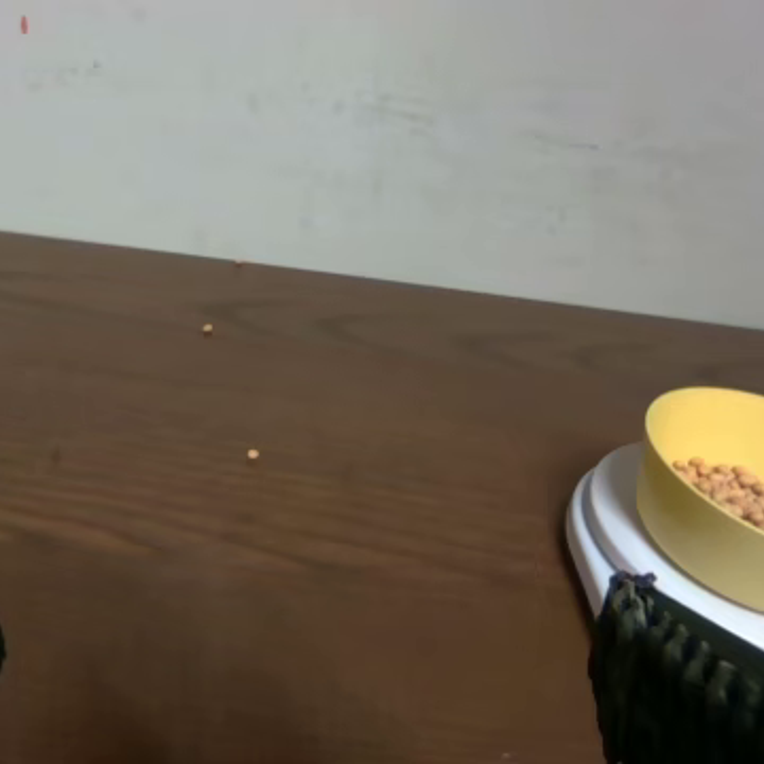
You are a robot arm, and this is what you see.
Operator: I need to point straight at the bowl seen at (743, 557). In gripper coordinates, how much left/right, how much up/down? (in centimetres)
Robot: right 17.2 centimetres, down 10.6 centimetres
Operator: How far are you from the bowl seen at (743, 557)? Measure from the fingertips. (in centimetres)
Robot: 24.5 centimetres
